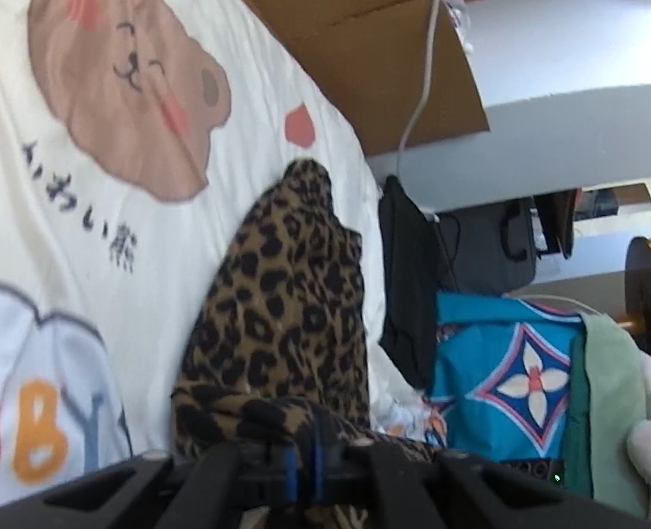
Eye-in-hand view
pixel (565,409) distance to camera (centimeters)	59.7
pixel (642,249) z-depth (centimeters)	89.3
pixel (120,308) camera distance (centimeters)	20.2
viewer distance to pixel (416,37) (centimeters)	49.8
